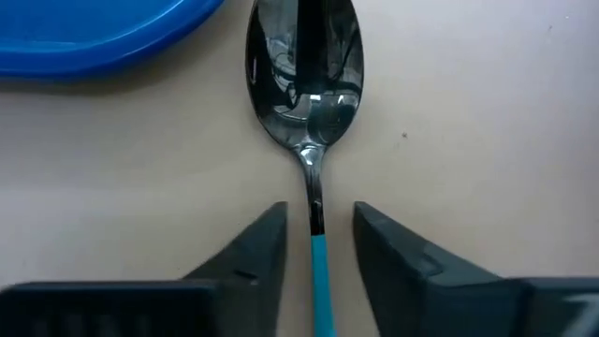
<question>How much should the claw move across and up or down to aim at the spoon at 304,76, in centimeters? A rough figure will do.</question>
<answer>1 cm to the left / 5 cm up.</answer>
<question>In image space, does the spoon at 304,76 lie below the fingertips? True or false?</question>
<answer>False.</answer>
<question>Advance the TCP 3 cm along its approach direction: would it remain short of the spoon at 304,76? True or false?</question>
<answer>False.</answer>
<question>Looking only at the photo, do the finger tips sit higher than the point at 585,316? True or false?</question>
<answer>True.</answer>
